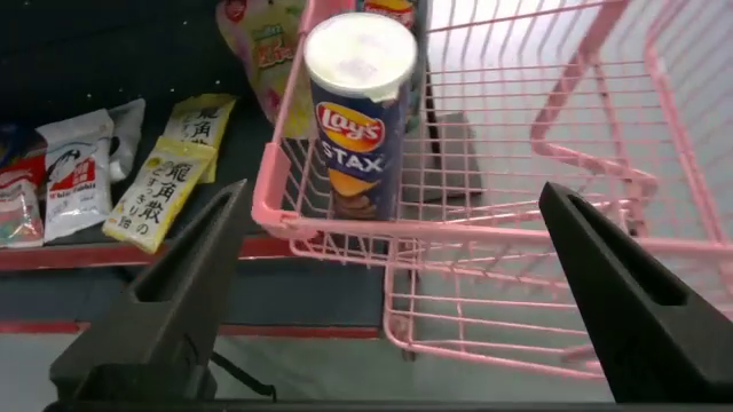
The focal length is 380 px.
**The point at (326, 97) nearer to the lens than the point at (173, 214)?**
yes

**Roughly how far is the point at (403, 383) from the point at (326, 97) in the actual scene in cm? Reply in plain English.**
The direct distance between the point at (403, 383) and the point at (326, 97) works out to 81.9 cm.

**Depth of the point at (403, 383) from the viewer in cm? Reply in plain English.**
Along the camera's viewing axis, the point at (403, 383) is 88.3 cm out.

**Find out if the point at (110, 144) is farther than 100 cm from the camera**
no

